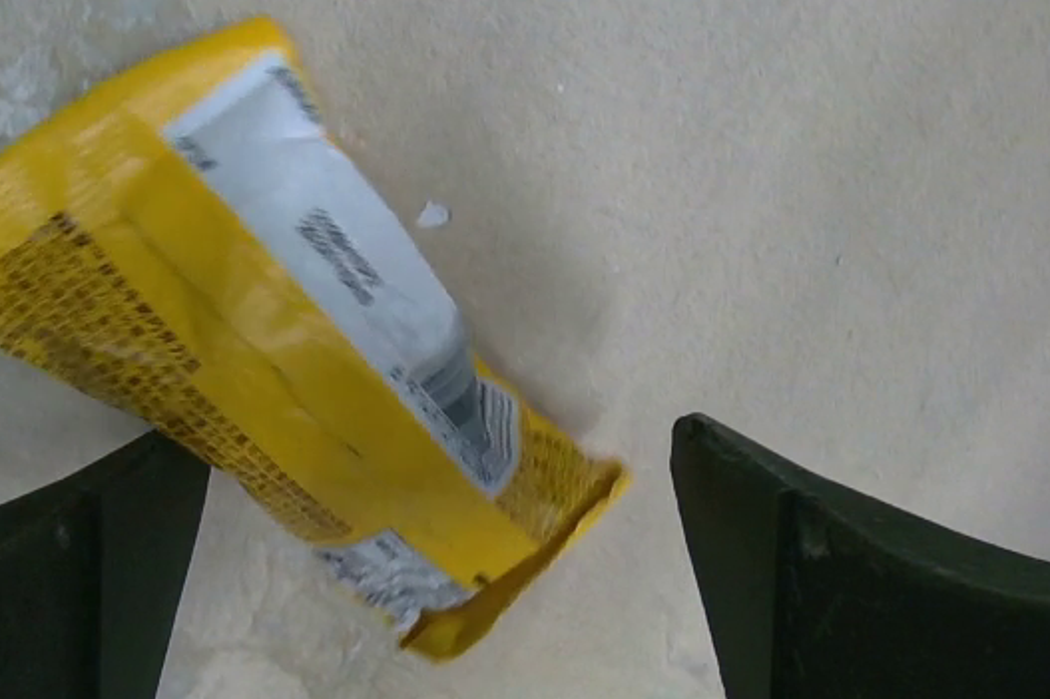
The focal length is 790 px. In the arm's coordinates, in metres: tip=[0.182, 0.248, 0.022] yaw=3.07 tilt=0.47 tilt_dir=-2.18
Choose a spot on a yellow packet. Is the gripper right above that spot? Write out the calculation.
Yellow packet: pixel (176, 245)
Spot straight below the gripper: (437, 429)
Error right in the picture ≈ -0.040 m
Error up in the picture ≈ 0.044 m
Picture right, in the arm's axes = (cos(yaw), sin(yaw)) = (cos(3.07), sin(3.07)) = (-0.997, 0.072)
Picture up, in the arm's axes = (-sin(yaw), cos(yaw)) = (-0.072, -0.997)
Move = error right * picture right + error up * picture up = -0.040 * (-0.997, 0.072) + 0.044 * (-0.072, -0.997) = (0.037, -0.047) m
Goal = tip + move = (0.182, 0.248) + (0.037, -0.047) = (0.219, 0.201) m
Distance to move = sqrt(0.037^2 + (-0.047)^2) = 0.060 m
Lined up (within 0.02 m)? 0.060 >= 0.02, so no
